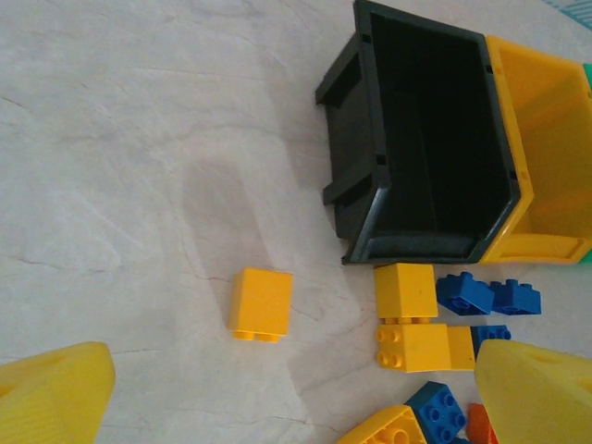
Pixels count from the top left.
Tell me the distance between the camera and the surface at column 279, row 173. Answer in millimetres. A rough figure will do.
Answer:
284
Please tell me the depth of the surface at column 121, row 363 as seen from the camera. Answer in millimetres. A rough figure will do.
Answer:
214
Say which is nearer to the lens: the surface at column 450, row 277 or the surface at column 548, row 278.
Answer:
surface at column 450, row 277
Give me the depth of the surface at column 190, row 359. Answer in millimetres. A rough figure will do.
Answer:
228
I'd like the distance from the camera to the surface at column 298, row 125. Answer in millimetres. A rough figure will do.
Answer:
301
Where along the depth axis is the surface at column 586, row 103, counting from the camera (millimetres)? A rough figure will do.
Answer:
317
